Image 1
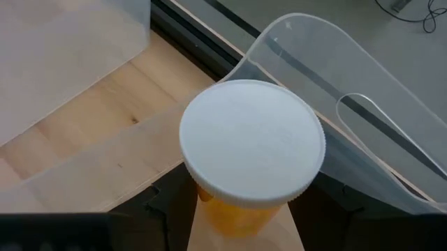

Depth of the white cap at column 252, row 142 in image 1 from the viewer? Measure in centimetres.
6.7

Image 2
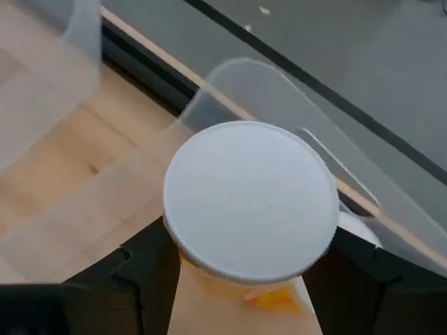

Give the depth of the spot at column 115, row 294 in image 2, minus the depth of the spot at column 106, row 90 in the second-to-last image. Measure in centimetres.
-10.8

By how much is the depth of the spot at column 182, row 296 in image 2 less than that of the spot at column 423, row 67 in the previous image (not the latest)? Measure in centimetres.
144.6

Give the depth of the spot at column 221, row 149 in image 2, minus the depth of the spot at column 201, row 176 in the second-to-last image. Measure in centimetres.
2.2

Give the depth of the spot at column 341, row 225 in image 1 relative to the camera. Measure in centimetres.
6.3

